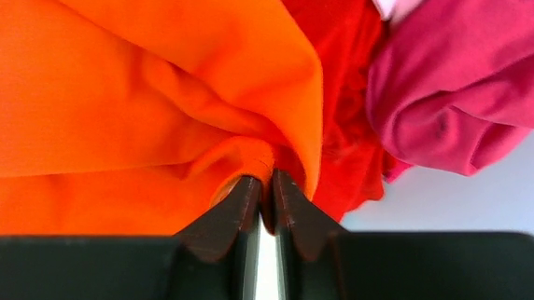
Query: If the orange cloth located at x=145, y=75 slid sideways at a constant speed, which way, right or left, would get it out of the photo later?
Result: right
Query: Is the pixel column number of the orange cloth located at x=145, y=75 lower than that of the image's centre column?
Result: yes
